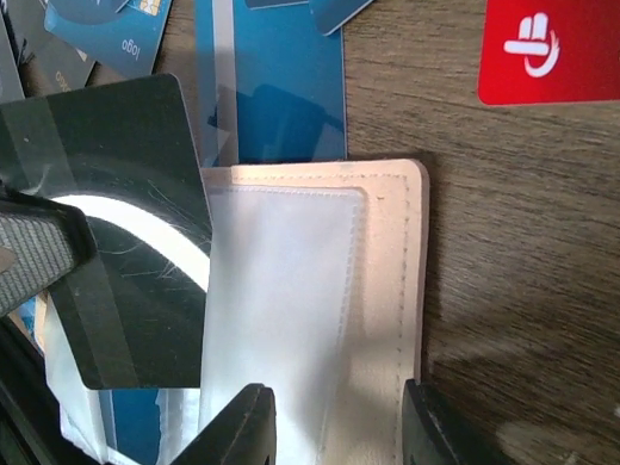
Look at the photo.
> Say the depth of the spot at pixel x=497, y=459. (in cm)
approx. 6.1 centimeters
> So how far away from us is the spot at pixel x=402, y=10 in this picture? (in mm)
approx. 97 millimeters
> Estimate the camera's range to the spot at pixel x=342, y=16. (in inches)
approx. 4.1 inches
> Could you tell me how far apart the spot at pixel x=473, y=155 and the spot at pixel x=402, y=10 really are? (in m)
approx. 0.035 meters
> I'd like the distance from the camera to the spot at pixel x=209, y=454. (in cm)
approx. 6.5 centimeters
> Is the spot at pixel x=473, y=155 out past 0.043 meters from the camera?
yes
